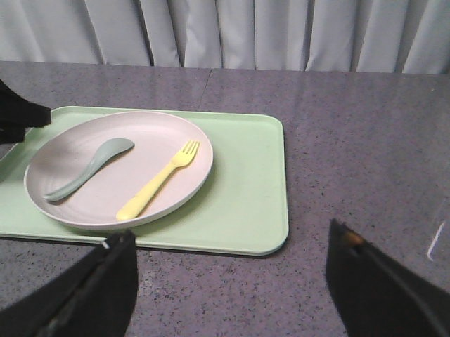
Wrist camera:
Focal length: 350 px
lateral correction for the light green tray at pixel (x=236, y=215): Right
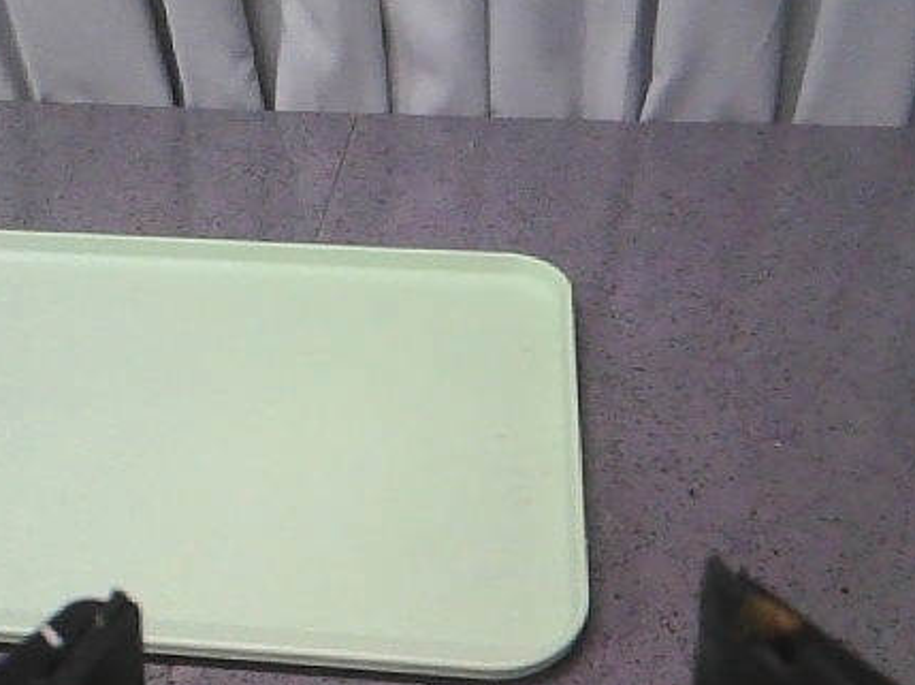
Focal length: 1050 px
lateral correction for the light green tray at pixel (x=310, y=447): Left
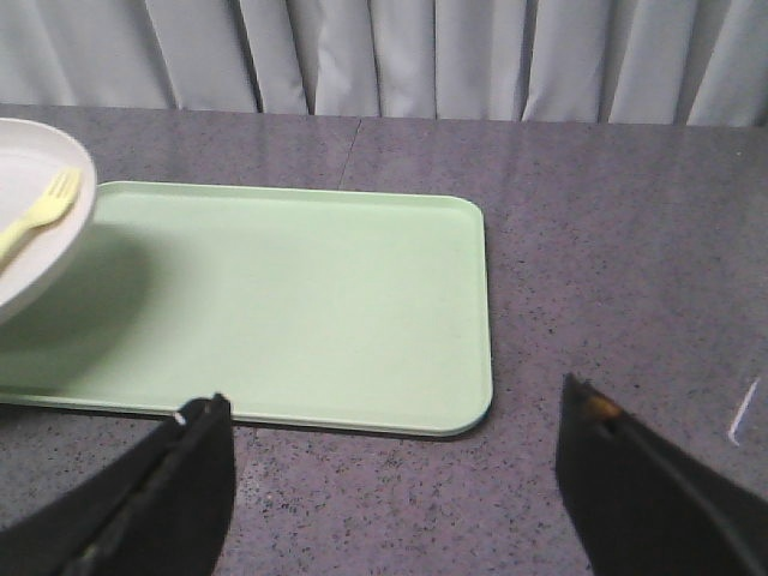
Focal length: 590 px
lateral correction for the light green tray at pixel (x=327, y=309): Left
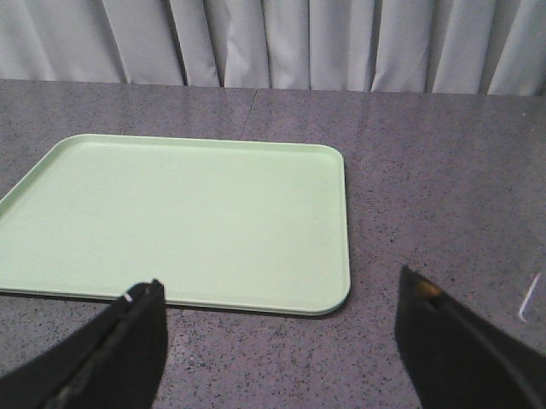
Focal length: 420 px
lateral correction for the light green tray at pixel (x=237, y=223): Left
